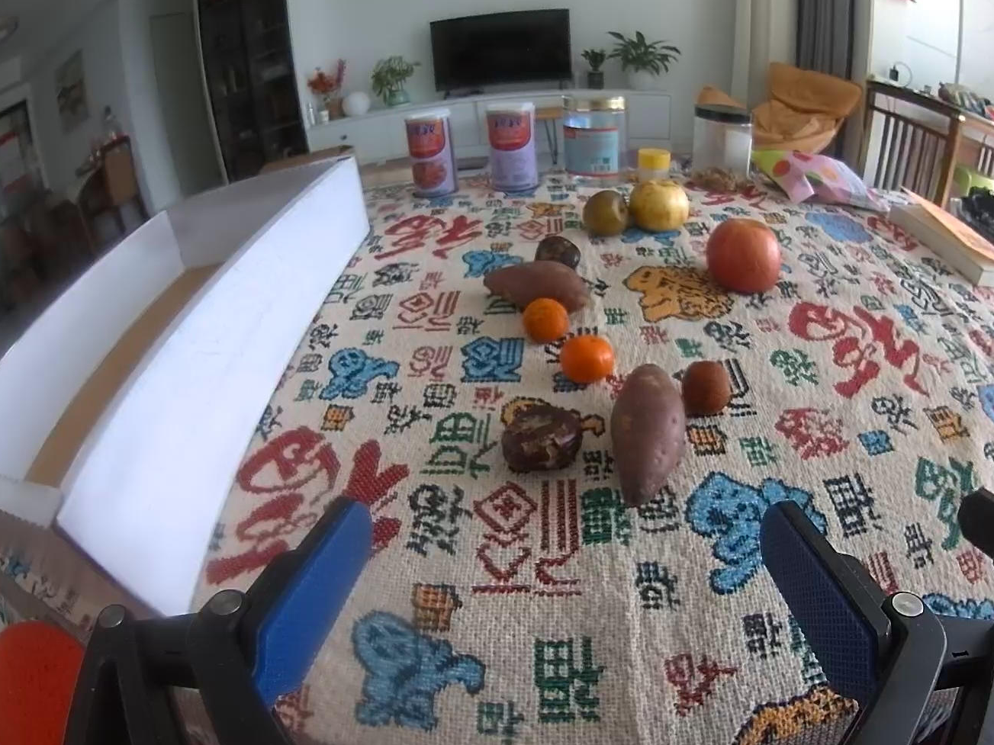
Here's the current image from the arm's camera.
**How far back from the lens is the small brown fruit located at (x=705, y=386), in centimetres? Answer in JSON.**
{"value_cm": 25.2}

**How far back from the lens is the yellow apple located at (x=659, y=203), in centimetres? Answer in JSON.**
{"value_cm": 44.4}

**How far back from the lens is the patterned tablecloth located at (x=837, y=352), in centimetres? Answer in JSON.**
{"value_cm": 30.8}

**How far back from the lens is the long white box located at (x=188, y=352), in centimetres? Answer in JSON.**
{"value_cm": 19.8}

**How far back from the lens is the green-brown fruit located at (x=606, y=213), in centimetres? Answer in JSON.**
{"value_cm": 44.6}

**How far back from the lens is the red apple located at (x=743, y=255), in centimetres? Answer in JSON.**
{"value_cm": 34.6}

